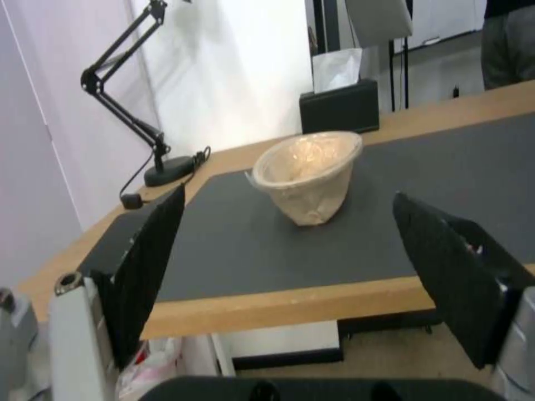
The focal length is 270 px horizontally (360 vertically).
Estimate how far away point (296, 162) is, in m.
0.46
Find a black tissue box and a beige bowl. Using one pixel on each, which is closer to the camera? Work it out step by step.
Black tissue box: pixel (350, 107), depth ≈ 68.1 cm
Beige bowl: pixel (304, 182), depth ≈ 31.0 cm
Compare the depths: 31.0 < 68.1
Answer: beige bowl
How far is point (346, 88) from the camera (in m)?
0.68
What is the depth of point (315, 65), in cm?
71.0
